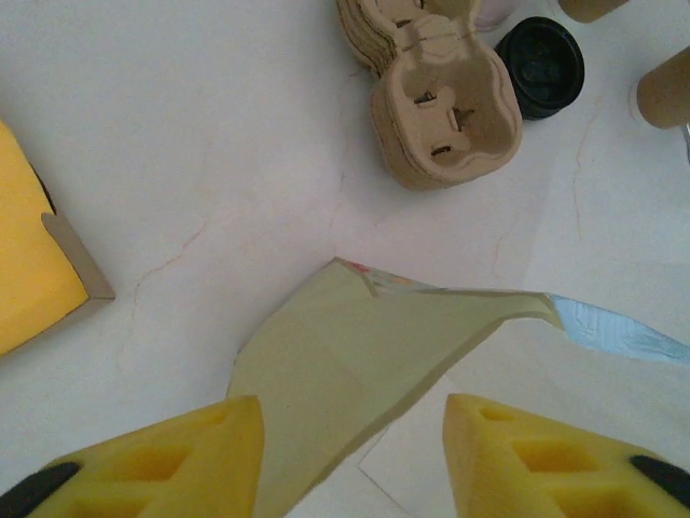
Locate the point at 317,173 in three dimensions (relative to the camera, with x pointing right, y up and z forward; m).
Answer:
(-0.024, 0.074, 0.370)

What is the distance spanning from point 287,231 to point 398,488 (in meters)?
0.242

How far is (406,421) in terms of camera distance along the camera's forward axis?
374 mm

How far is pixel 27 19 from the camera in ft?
1.037

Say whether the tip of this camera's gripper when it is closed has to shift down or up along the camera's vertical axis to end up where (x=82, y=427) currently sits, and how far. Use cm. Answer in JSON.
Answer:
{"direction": "down", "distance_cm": 8.8}

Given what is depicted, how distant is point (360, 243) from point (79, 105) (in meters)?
0.247

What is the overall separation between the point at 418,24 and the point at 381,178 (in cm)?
12.7

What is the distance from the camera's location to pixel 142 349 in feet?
1.050

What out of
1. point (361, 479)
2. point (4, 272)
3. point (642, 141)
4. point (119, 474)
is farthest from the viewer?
point (642, 141)

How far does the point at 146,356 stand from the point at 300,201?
0.173 meters

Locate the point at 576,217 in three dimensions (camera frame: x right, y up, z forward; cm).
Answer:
(24.3, 4.3, 44.5)

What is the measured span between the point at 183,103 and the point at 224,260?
0.435 feet

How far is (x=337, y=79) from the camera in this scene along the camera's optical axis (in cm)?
38.2

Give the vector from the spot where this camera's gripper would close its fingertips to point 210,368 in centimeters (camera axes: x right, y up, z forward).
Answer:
(-10.8, -5.2, 23.9)

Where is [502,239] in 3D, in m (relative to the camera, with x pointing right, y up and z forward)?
(0.155, 0.019, 0.417)

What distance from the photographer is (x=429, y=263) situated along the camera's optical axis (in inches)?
15.46

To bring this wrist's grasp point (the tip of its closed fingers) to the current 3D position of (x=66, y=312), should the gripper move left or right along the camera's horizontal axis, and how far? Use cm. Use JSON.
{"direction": "left", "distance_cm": 18.6}

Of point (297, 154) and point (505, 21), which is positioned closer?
point (297, 154)

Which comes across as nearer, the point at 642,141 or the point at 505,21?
the point at 505,21

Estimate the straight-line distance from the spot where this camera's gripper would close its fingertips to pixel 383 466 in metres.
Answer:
0.309

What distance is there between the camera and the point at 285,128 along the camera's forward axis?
365mm

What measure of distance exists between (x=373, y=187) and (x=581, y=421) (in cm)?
31.6

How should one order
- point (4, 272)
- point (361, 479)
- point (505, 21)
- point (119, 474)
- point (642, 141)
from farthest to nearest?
point (642, 141)
point (505, 21)
point (361, 479)
point (4, 272)
point (119, 474)

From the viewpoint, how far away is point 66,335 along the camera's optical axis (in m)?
0.306

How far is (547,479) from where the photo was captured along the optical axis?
5.8cm

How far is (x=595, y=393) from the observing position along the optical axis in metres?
0.433
